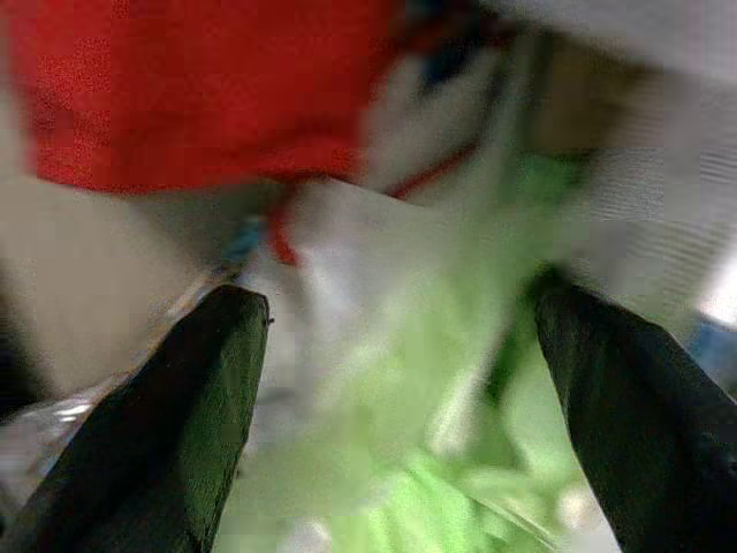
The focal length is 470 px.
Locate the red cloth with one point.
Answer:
[196, 92]

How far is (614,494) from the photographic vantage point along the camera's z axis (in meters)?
0.07

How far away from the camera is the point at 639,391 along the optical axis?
66 millimetres

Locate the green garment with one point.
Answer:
(460, 483)

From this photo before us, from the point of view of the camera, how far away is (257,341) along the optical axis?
0.322 ft

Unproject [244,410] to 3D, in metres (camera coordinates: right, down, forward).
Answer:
(-0.024, 0.026, 0.090)

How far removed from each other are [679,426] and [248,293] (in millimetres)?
74

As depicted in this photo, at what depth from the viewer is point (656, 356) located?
6.8cm

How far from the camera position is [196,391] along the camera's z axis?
0.06 m

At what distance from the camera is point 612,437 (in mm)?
74

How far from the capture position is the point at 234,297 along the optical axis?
90mm

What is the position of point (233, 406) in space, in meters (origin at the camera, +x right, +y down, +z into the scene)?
(-0.023, 0.023, 0.082)

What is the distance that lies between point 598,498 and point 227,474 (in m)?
0.06

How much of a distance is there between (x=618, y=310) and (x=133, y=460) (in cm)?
7.7

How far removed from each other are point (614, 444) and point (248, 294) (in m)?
0.07

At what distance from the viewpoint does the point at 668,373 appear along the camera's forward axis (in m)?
0.07

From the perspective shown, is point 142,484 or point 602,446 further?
point 602,446
